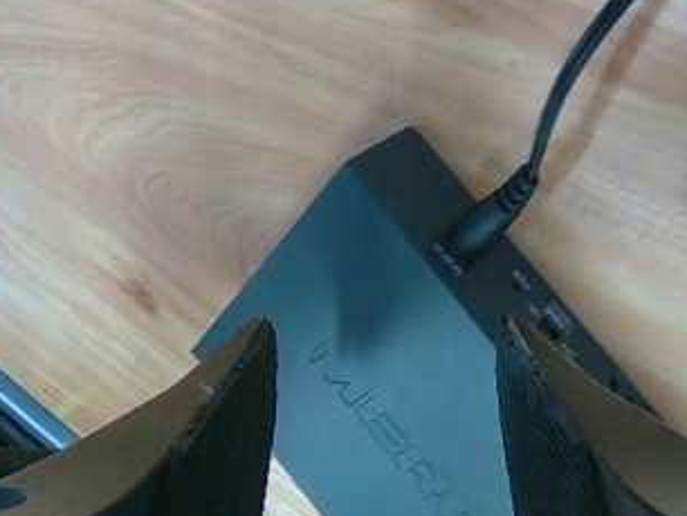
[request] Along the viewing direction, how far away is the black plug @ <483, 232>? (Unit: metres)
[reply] approx. 0.175 metres
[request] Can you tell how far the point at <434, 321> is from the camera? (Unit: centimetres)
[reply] approx. 18.5 centimetres
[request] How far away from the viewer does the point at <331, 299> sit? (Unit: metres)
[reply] approx. 0.204 metres
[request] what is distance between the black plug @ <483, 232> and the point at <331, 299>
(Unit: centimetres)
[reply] approx. 4.5 centimetres
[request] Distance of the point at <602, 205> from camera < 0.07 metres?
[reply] nope
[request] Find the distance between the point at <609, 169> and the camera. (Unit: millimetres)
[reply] approx. 170 millimetres
